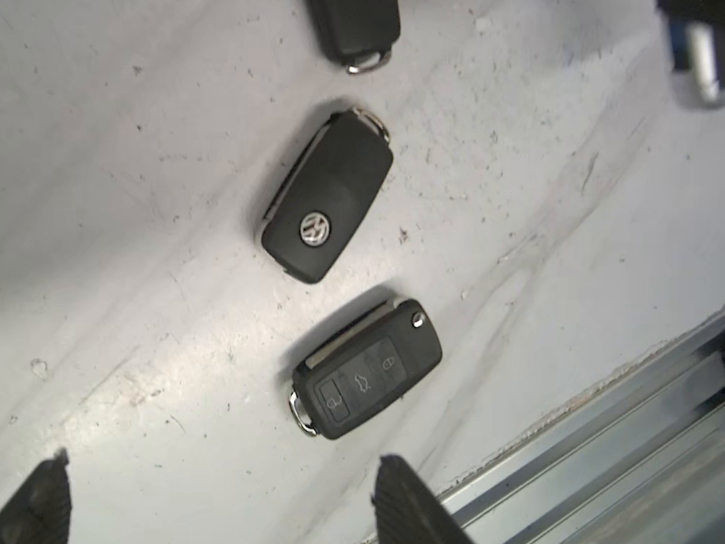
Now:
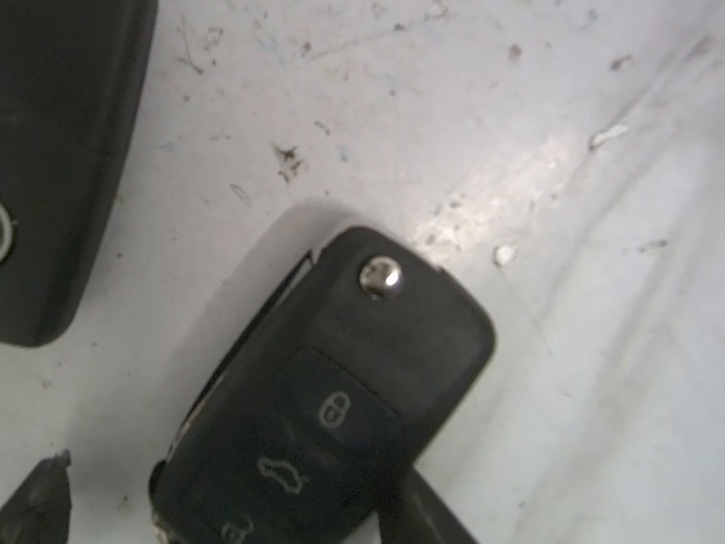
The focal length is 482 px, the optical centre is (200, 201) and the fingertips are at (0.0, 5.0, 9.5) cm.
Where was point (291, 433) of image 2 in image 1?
[370, 367]
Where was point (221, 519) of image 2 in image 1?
[329, 395]
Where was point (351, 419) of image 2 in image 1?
[393, 367]
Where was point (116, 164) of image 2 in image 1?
[362, 217]
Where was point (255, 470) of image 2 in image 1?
[351, 379]
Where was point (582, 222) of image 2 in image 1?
[490, 288]
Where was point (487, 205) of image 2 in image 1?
[463, 273]
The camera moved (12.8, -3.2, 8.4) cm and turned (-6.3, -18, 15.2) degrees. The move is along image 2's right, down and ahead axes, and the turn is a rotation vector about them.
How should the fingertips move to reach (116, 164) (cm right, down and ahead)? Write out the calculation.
In image 1: (362, 217)
Lens distortion: small
Corrected for the turn = (362, 217) rotated by (6.3, 18, -15.2) degrees = (549, 88)
Shift in x = 549 − 116 = 433 px
Pixels from centre = 549 − 200 = 349 px
Depth = (focal length × move right − pixels from centre × move ahead) ÷ shift = (482 × 12.8 − 349 × 8.4) ÷ 433 = (6169.6 − 2931.6) ÷ 433 = 3238 ÷ 433 = 7.5 cm
Right of the camera = (x − centre x) × depth ÷ focal length = (116 − 200) × 7.5 ÷ 482 = -1.3 cm
Down from the camera = (y − centre y) × depth ÷ focal length = (164 − 201) × 7.5 ÷ 482 = -0.6 cm
Offset = (right, down, depth) − fingertips = (-1.3, -0.6, 7.5) − (0.0, 5.0, 9.5) = (-1.3, -5.6, -2.0) cm
Between the fingers? no
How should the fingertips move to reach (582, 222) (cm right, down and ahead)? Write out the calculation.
In image 1: (490, 288)
Lens distortion: small
Corrected for the turn = (490, 288) rotated by (6.3, 18, -15.2) degrees = (761, 126)
Shift in x = 761 − 582 = 179 px
Pixels from centre = 761 − 200 = 561 px
Depth = (focal length × move right − pixels from centre × move ahead) ÷ shift = (482 × 12.8 − 561 × 8.4) ÷ 179 = (6169.6 − 4712.4) ÷ 179 = 1457.2 ÷ 179 = 8.1 cm
Right of the camera = (x − centre x) × depth ÷ focal length = (582 − 200) × 8.1 ÷ 482 = 6.4 cm
Down from the camera = (y − centre y) × depth ÷ focal length = (222 − 201) × 8.1 ÷ 482 = 0.4 cm
Offset = (right, down, depth) − fingertips = (6.4, 0.4, 8.1) − (0.0, 5.0, 9.5) = (6.4, -4.6, -1.4) cm
Between the fingers? no
